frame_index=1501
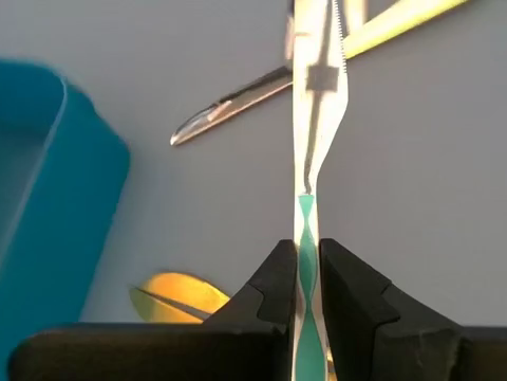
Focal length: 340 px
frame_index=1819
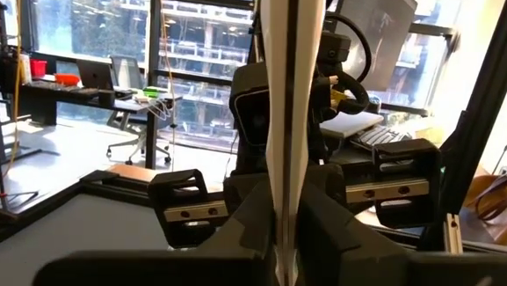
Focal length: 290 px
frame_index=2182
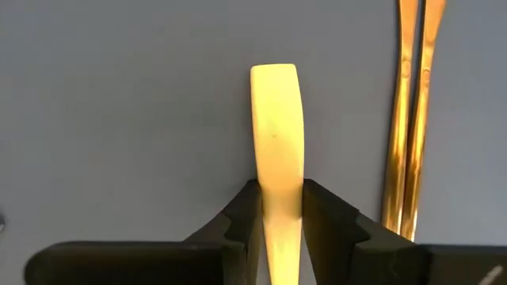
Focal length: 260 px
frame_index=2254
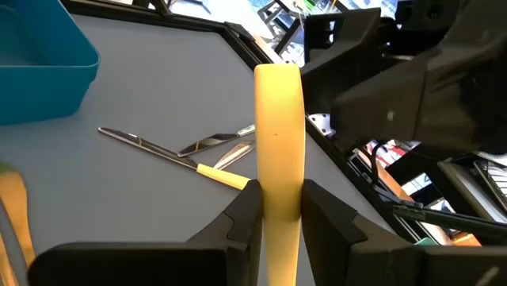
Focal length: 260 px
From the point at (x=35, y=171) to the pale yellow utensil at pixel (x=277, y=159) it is 219 mm.
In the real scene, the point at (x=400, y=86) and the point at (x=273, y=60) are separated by 542 mm, point to point.
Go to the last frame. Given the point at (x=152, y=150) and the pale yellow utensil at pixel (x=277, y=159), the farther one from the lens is the point at (x=152, y=150).
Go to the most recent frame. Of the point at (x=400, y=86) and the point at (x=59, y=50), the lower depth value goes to the point at (x=400, y=86).
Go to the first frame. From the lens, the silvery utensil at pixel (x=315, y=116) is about 117 mm away.
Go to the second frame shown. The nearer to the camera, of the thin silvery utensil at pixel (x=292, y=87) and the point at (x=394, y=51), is the thin silvery utensil at pixel (x=292, y=87).
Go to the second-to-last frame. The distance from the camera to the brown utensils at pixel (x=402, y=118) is 120 mm.
